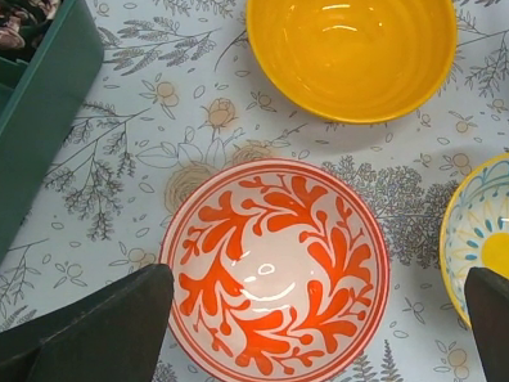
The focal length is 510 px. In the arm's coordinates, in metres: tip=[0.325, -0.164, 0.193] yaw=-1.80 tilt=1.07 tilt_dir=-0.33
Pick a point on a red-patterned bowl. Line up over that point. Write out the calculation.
Red-patterned bowl: at (274, 251)
Where the gripper would land: (275, 293)
Error right in the image ≈ -0.001 m
Error up in the image ≈ 0.023 m
Image right, in the arm's axes = (cos(yaw), sin(yaw)) = (cos(-1.80), sin(-1.80)) = (-0.227, -0.974)
Image up, in the arm's axes = (-sin(yaw), cos(yaw)) = (0.974, -0.227)
Move = error right × image right + error up × image up = -0.001 × (-0.227, -0.974) + 0.023 × (0.974, -0.227) = (0.023, -0.004) m
New position = tip + move = (0.325, -0.164) + (0.023, -0.004) = (0.348, -0.168) m
Length of the move = √(0.023² + (-0.004)²) = 0.023 m
Already lined up (within 0.02 m)? 0.023 ≥ 0.02, so no
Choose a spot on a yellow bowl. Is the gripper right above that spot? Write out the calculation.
Yellow bowl: at (351, 16)
Where the gripper would land: (275, 293)
Error right in the image ≈ 0.046 m
Error up in the image ≈ 0.180 m
Image right, in the arm's axes = (cos(yaw), sin(yaw)) = (cos(-1.80), sin(-1.80)) = (-0.227, -0.974)
Image up, in the arm's axes = (-sin(yaw), cos(yaw)) = (0.974, -0.227)
Move = error right × image right + error up × image up = 0.046 × (-0.227, -0.974) + 0.180 × (0.974, -0.227) = (0.165, -0.086) m
New position = tip + move = (0.325, -0.164) + (0.165, -0.086) = (0.490, -0.250) m
Length of the move = √(0.165² + (-0.086)²) = 0.186 m
Lined up (within 0.02 m)? 0.186 ≥ 0.02, so no
